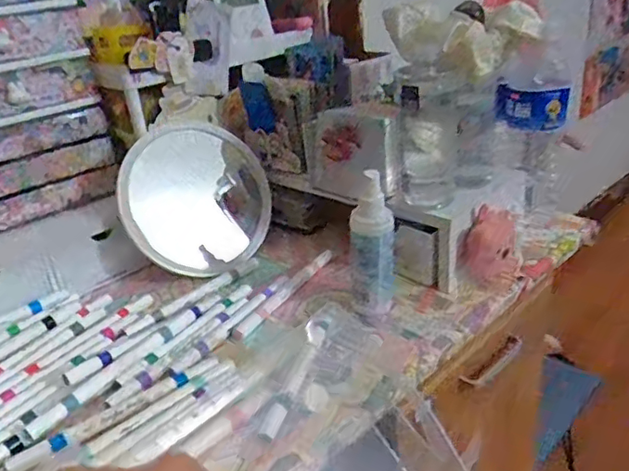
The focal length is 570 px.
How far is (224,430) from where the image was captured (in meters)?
0.404

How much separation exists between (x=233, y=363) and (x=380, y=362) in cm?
12.3

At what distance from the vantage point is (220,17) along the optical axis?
64.5cm

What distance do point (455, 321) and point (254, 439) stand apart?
0.214m

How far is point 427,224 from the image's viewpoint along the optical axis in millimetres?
541

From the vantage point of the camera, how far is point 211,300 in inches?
22.08

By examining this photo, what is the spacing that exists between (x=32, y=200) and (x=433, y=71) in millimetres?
430

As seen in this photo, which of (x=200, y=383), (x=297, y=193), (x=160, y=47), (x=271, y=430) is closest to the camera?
(x=271, y=430)

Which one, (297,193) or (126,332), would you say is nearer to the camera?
(126,332)

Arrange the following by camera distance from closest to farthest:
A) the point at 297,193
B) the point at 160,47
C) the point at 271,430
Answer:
the point at 271,430, the point at 160,47, the point at 297,193

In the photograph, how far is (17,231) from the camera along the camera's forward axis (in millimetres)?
565

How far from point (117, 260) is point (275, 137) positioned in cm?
23.0

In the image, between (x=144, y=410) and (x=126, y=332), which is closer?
(x=144, y=410)

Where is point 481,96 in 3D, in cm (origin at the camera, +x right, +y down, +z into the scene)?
(16.1, -13.4, 54.6)

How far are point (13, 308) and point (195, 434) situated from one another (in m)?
0.276

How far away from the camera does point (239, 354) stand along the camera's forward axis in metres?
0.489

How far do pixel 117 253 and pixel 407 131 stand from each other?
351 mm

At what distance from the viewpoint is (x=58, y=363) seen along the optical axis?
48.6cm

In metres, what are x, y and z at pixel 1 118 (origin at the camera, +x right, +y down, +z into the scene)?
(-0.309, -0.116, 0.559)

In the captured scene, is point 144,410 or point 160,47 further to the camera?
point 160,47

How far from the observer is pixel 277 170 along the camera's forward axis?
2.208ft

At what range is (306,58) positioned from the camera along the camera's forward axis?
697 millimetres

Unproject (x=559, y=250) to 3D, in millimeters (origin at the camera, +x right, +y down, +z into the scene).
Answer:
(267, 17, 617)
